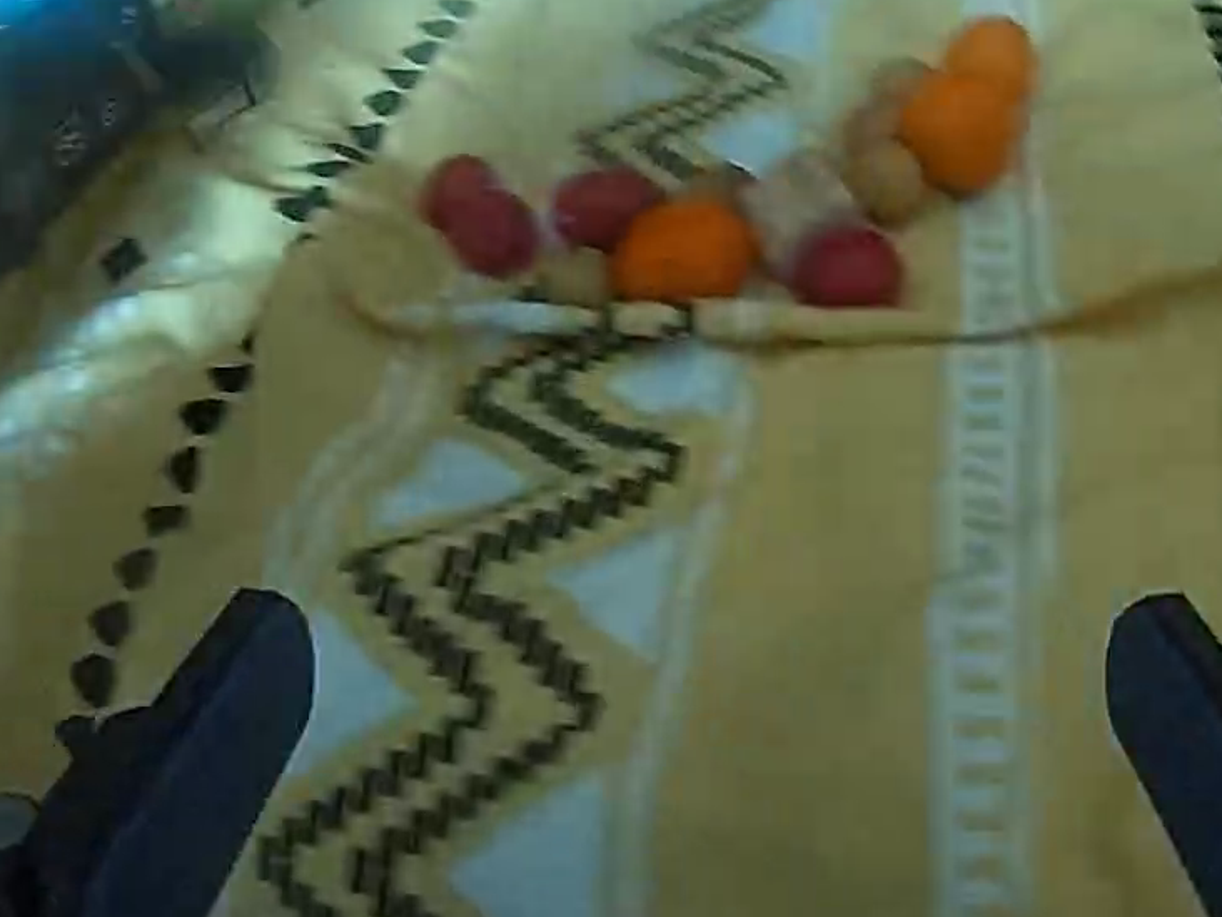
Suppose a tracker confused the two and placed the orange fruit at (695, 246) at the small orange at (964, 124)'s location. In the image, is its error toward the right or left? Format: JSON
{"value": "right"}

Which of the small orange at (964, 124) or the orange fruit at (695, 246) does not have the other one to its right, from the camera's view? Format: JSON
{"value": "the small orange"}

